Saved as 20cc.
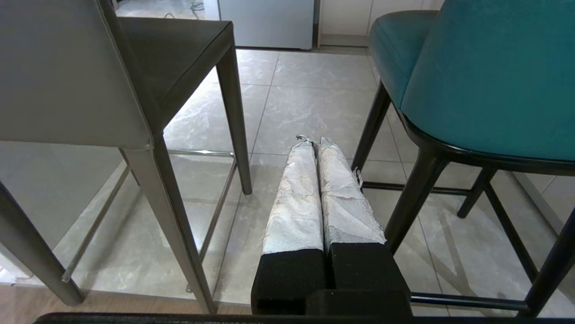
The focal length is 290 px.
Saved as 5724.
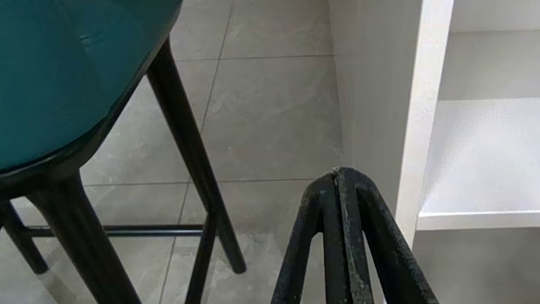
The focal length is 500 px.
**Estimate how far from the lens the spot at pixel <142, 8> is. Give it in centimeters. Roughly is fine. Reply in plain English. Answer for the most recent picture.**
From the lens, the spot at pixel <142, 8> is about 44 centimetres away.

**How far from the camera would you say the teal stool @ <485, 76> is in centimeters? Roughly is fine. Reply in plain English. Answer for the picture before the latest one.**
The distance from the camera to the teal stool @ <485, 76> is 28 centimetres.

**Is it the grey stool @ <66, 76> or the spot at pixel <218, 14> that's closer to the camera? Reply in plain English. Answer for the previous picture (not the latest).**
In the depth comparison of the grey stool @ <66, 76> and the spot at pixel <218, 14>, the closer one is the grey stool @ <66, 76>.

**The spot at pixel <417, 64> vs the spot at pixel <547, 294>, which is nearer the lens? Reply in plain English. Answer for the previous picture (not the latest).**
Measured from the camera, the closer of the spot at pixel <417, 64> and the spot at pixel <547, 294> is the spot at pixel <417, 64>.

